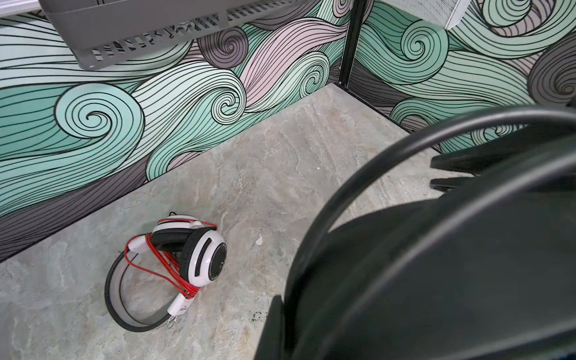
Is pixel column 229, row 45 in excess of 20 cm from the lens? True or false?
True
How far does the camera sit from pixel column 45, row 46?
35.8 cm
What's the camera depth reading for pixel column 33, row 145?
42.1 cm
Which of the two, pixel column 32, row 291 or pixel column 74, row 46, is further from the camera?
Pixel column 32, row 291
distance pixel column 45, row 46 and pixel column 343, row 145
64.6 cm
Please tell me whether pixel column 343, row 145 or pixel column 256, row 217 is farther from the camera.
Pixel column 343, row 145
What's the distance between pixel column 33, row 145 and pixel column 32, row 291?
27.1 cm
